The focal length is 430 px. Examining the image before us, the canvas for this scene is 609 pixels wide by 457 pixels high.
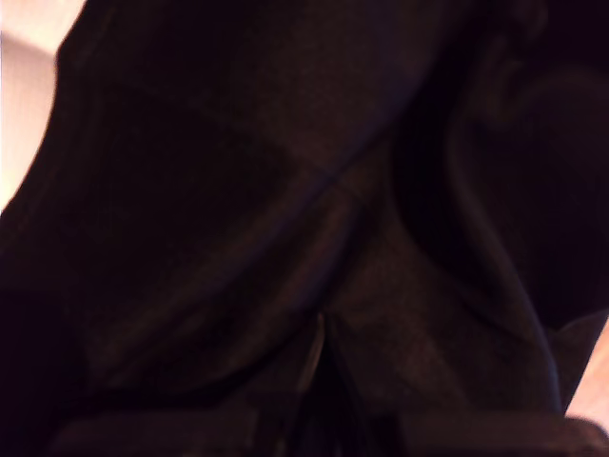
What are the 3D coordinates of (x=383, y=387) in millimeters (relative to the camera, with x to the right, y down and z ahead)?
(14, 30, 86)

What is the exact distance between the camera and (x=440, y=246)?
15.9cm

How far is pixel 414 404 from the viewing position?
0.080 meters

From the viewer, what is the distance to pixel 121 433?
0.181 ft

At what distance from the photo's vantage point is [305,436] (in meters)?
0.094

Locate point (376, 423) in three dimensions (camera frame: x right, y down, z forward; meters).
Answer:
(0.010, 0.030, 0.071)

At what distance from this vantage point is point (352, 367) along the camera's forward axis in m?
0.096

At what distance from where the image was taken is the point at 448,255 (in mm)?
159

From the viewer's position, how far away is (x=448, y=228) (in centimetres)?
15.9

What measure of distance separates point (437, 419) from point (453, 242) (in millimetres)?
111

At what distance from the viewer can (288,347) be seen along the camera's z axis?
0.348 ft

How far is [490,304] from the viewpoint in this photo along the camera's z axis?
0.523 ft

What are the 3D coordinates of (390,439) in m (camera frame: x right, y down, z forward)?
(0.011, 0.029, 0.061)
